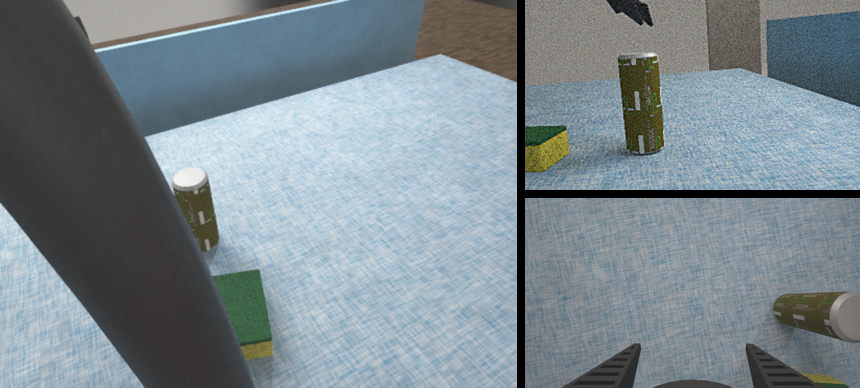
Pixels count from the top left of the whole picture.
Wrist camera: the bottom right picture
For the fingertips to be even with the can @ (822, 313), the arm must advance 2.3 inches.
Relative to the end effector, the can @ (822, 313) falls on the right.
